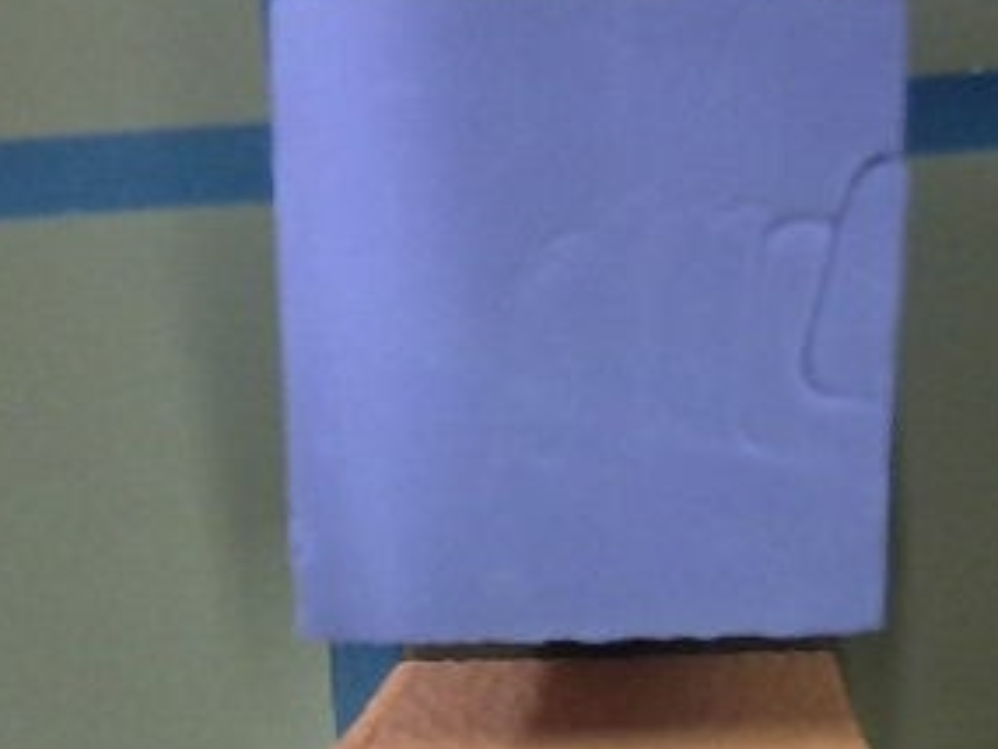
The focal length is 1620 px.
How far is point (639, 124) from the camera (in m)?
0.152
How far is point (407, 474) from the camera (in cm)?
15.6
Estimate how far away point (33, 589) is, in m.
0.231
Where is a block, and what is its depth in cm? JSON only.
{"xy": [593, 211], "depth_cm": 15.3}
